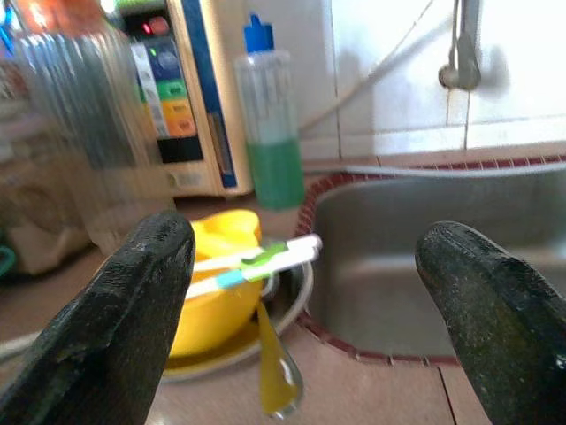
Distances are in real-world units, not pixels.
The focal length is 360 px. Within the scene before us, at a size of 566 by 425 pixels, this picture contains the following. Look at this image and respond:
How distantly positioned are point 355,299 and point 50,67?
428 mm

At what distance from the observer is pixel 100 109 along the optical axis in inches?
12.53

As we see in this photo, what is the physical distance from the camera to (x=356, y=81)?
52.2 centimetres

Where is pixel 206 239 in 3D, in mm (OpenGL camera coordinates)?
(-62, -22, -280)

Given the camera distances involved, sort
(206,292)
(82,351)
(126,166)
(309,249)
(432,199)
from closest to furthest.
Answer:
(82,351) → (309,249) → (206,292) → (126,166) → (432,199)

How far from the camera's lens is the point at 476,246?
0.08 meters

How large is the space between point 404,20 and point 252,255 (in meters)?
0.45

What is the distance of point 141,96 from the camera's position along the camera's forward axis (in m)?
0.39

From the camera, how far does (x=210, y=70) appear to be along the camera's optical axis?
0.37m

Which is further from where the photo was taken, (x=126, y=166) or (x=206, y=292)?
(x=126, y=166)

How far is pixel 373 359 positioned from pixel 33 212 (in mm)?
315

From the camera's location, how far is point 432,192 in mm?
487

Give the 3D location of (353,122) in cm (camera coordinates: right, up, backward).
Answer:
(10.6, 13.8, -55.2)

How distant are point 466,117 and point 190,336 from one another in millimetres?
506

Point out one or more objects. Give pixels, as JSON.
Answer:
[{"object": "spoon", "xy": [279, 385]}]

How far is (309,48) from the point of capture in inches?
20.36

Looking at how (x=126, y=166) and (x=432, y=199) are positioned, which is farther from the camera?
(x=432, y=199)

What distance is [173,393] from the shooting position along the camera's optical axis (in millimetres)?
206
